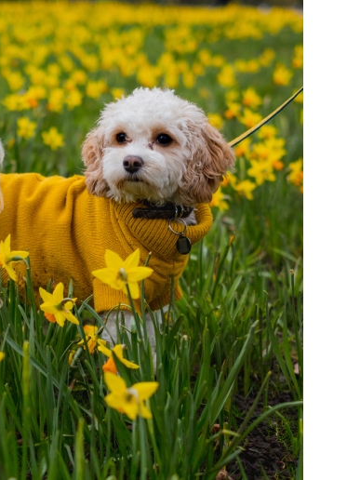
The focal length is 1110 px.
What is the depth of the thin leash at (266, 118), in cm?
148.5
